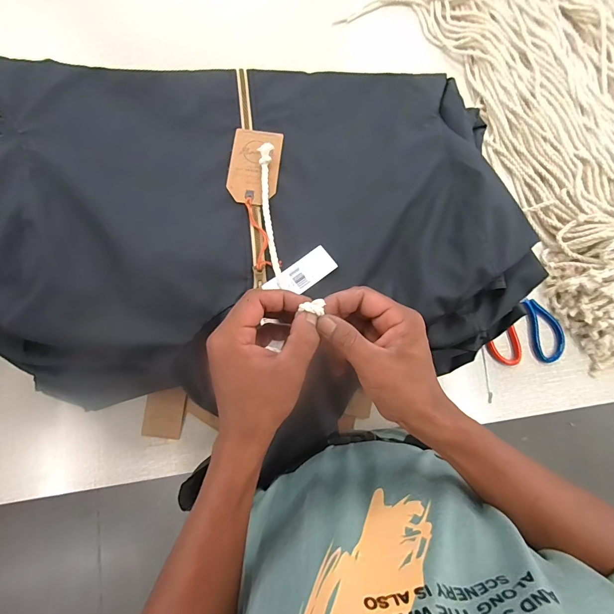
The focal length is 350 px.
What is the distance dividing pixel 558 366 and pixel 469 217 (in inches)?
13.50

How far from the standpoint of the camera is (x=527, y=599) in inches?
6.62

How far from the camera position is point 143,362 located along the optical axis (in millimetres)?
380

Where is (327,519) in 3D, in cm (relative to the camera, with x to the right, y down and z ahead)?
(1.5, 15.5, 25.5)

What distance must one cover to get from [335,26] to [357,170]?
474 mm

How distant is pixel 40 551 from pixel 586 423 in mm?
1931

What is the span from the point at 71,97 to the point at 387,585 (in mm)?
549

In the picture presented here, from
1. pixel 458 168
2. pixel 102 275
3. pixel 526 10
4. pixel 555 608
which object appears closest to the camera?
pixel 555 608

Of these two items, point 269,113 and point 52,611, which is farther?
point 52,611

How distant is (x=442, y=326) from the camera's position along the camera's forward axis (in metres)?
0.387

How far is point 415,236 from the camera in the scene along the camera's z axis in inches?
15.61

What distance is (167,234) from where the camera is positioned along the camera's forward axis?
0.380 m

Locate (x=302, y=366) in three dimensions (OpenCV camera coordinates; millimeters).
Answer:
(-4, 45, 264)

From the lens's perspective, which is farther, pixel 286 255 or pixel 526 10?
pixel 526 10

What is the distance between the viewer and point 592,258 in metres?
0.549

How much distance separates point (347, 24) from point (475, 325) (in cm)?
66.1

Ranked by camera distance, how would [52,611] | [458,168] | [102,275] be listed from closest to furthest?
[102,275] < [458,168] < [52,611]

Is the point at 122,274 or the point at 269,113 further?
the point at 269,113

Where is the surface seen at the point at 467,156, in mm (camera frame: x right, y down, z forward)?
(188, -175, 408)

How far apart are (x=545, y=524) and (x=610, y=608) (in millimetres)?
112

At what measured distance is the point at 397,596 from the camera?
0.184 m

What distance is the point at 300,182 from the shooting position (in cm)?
42.1

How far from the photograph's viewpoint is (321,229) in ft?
1.323
